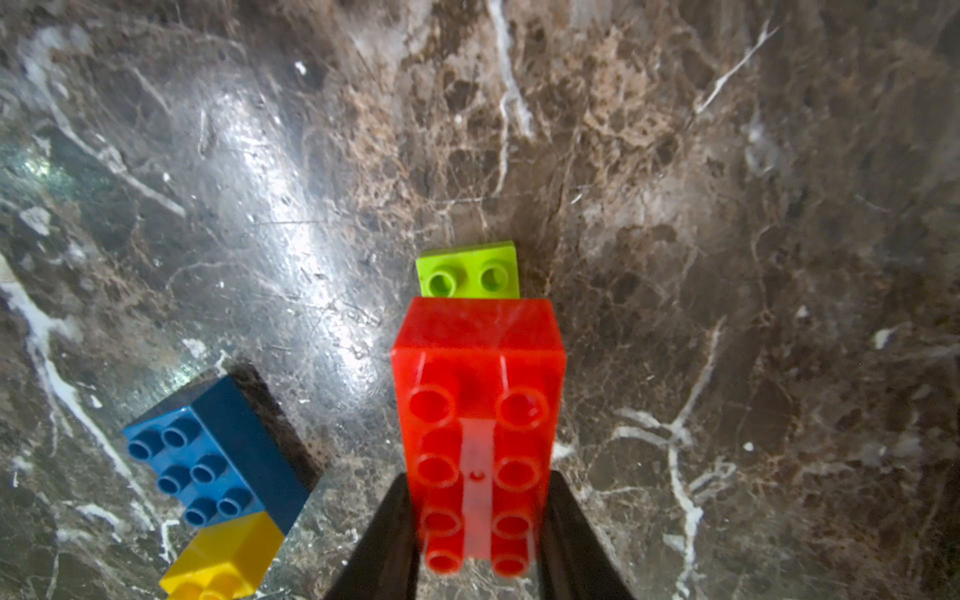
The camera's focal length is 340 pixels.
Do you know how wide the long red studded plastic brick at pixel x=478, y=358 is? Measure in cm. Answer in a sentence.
The long red studded plastic brick at pixel x=478, y=358 measures 3.2 centimeters across.
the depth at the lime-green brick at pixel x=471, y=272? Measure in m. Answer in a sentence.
The lime-green brick at pixel x=471, y=272 sits 0.107 meters from the camera.
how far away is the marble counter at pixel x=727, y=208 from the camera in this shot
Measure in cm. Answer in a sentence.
The marble counter at pixel x=727, y=208 is at a depth of 10.7 centimeters.
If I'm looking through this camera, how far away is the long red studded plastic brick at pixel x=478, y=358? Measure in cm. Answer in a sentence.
The estimated depth of the long red studded plastic brick at pixel x=478, y=358 from the camera is 6.2 centimeters.
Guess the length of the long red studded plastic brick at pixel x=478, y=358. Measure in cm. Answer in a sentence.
The longest side of the long red studded plastic brick at pixel x=478, y=358 is approximately 6.4 centimeters.
